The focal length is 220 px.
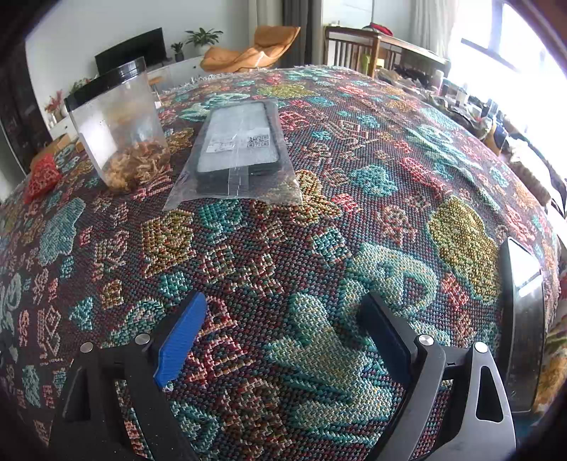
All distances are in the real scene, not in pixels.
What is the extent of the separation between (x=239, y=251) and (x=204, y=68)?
2.055 m

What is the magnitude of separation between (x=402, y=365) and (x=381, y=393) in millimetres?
40

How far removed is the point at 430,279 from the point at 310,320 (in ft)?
0.289

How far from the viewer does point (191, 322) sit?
0.305 ft

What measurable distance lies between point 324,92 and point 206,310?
38.5 cm

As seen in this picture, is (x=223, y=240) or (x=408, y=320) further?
(x=223, y=240)

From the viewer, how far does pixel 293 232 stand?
0.143 metres

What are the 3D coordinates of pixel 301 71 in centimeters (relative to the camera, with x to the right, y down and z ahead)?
(5.4, -41.9, 44.6)

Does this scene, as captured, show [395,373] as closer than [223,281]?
Yes

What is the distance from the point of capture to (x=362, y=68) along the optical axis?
58.89 inches

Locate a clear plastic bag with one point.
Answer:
(237, 153)

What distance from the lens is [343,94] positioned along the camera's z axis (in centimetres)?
32.7

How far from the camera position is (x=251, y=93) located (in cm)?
32.7

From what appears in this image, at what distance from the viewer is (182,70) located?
1.831 m

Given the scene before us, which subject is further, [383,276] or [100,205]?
[100,205]

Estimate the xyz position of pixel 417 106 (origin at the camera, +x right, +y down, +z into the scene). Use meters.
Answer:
(0.286, -0.267, 0.332)

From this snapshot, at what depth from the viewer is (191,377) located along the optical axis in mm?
91

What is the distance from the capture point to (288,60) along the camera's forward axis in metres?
1.950
